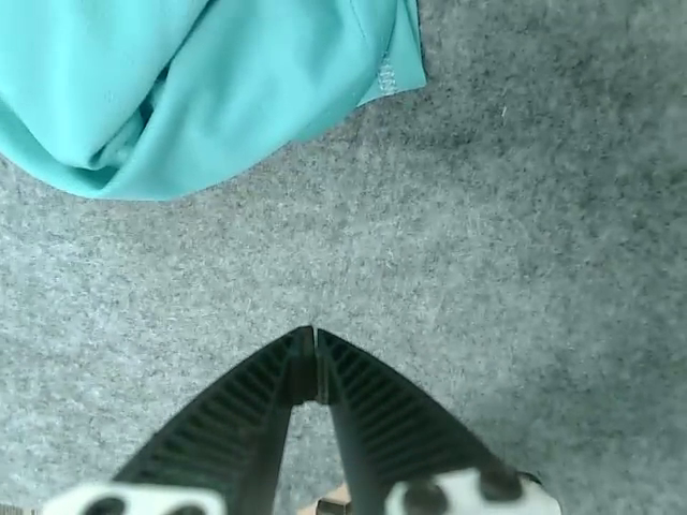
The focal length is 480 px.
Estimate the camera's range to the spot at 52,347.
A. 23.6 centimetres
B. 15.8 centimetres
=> A
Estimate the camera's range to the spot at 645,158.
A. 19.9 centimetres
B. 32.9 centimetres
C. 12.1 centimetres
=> A
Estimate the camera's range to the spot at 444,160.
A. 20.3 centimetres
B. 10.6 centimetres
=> A
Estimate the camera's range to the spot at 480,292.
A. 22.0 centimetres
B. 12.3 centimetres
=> A
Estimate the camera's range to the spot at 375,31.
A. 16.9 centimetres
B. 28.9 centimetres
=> A
